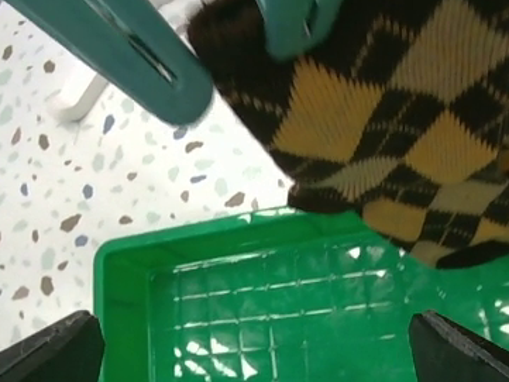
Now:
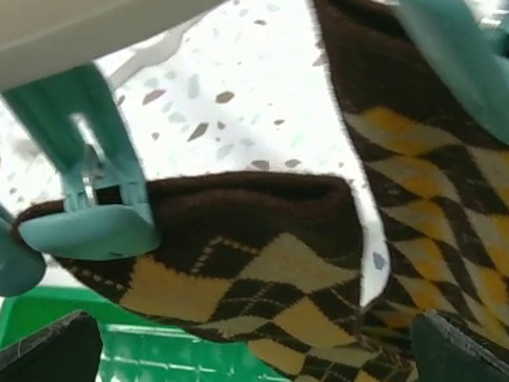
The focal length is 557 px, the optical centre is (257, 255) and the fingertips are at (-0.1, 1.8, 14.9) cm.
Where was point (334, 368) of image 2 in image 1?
[455, 222]
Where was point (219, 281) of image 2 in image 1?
[372, 89]
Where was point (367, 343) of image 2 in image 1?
[500, 167]
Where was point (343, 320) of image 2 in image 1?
[487, 127]
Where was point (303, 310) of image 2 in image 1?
[441, 131]
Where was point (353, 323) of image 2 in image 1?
[498, 129]
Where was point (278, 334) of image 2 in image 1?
[406, 181]
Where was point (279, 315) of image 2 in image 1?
[412, 148]
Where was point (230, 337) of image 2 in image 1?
[355, 200]
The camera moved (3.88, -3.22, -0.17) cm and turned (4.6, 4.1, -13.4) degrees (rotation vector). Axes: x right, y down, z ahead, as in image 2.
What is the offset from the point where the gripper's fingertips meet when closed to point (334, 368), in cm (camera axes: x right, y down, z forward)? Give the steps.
Same point in image 1: (455, 222)
Lens distortion: small
Corrected for the turn = (455, 222) rotated by (-4.6, -4.1, 13.4) degrees = (409, 308)
Disparity in x = 409 − 334 = 75 px
Pixels from centre = 409 − 257 = 152 px
Depth = (focal length × move right − pixels from centre × move ahead) / disparity = (557 × 3.88 − 152 × (-0.17)) / 75 = (2161.16 − (-25.84)) / 75 = 2187 / 75 = 29.2 cm
Right of the camera = (x − centre x) × depth / focal length = (334 − 257) × 29.2 / 557 = 4.0 cm
Down from the camera = (y − centre y) × depth / focal length = (368 − 255) × 29.2 / 557 = 5.9 cm
From the fingertips = (right, down, depth) − fingertips = (4.0, 5.9, 29.2) − (-0.1, 1.8, 14.9) = (4.1, 4.1, 14.3) cm
Would the fingertips close on that exact spot? no
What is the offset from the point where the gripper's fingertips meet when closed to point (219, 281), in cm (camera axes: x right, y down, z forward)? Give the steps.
Same point in image 1: (372, 89)
Lens distortion: small
Corrected for the turn = (372, 89) rotated by (-4.6, -4.1, 13.4) degrees = (359, 164)
Disparity in x = 359 − 219 = 140 px
Pixels from centre = 359 − 257 = 102 px
Depth = (focal length × move right − pixels from centre × move ahead) / disparity = (557 × 3.88 − 102 × (-0.17)) / 140 = (2161.16 − (-17.34)) / 140 = 2178.5 / 140 = 15.6 cm
Right of the camera = (x − centre x) × depth / focal length = (219 − 257) × 15.6 / 557 = -1.1 cm
Down from the camera = (y − centre y) × depth / focal length = (281 − 255) × 15.6 / 557 = 0.7 cm
From the fingertips = (right, down, depth) − fingertips = (-1.1, 0.7, 15.6) − (-0.1, 1.8, 14.9) = (-1.0, -1.1, 0.7) cm
Would the fingertips close on that exact spot? maybe
